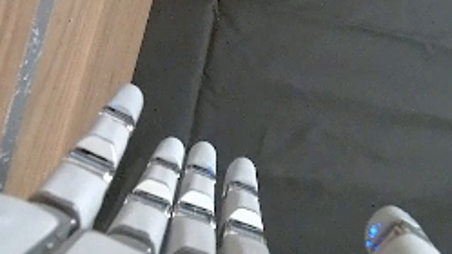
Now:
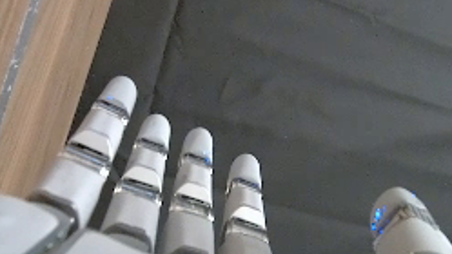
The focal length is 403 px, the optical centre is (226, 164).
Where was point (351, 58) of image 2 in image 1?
[408, 92]
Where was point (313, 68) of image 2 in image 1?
[364, 107]
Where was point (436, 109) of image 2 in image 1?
out of view
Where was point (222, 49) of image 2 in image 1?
[258, 99]
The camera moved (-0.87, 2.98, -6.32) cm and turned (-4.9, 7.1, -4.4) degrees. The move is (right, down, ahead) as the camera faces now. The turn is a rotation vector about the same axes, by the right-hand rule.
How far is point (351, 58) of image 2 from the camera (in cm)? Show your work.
Match in image 1: (408, 92)
Lens distortion: small, but non-square pixels can throw off triangulation
Depth ≈ 60.8 cm
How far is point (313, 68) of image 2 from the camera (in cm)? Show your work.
Match in image 1: (364, 107)
Lens distortion: small, but non-square pixels can throw off triangulation
Depth ≈ 59.8 cm
